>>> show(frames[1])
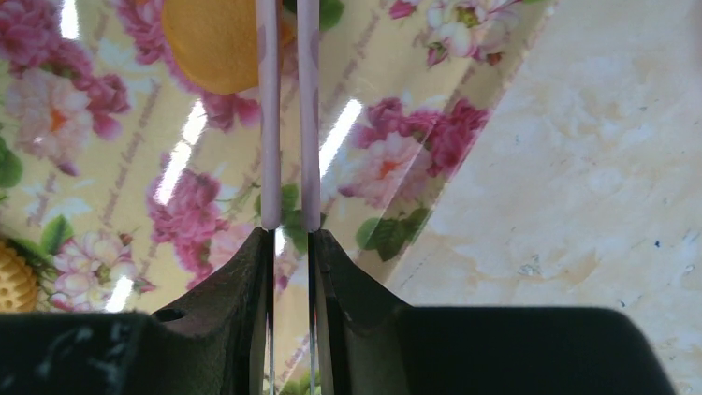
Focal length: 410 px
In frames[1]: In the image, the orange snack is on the left.
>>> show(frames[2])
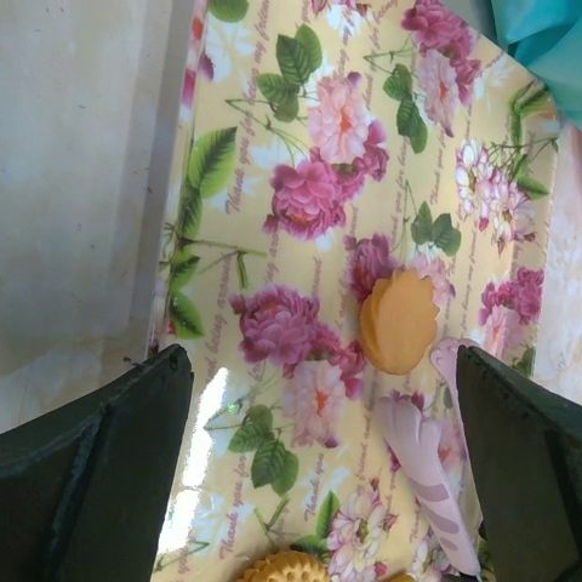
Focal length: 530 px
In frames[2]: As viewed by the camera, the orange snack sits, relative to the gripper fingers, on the right.
